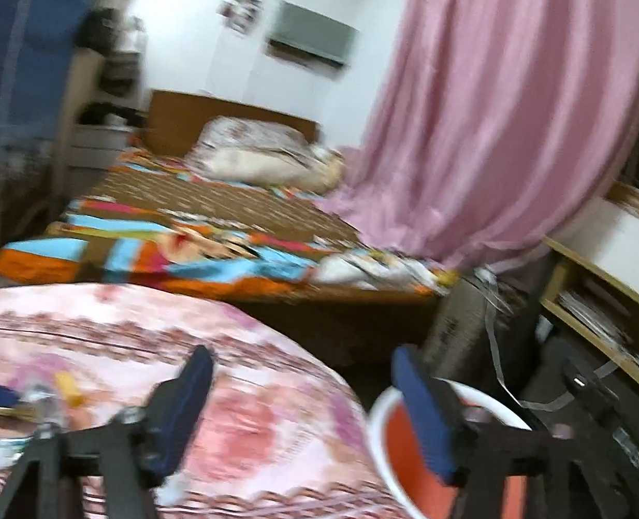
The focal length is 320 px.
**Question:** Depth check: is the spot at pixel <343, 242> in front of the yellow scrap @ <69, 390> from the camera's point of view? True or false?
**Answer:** False.

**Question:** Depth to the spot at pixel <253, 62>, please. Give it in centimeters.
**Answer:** 215

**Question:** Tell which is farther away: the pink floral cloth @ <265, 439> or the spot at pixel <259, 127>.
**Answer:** spot at pixel <259, 127>

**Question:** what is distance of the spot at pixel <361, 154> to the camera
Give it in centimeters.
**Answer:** 165

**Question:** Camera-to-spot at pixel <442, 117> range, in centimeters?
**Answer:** 123

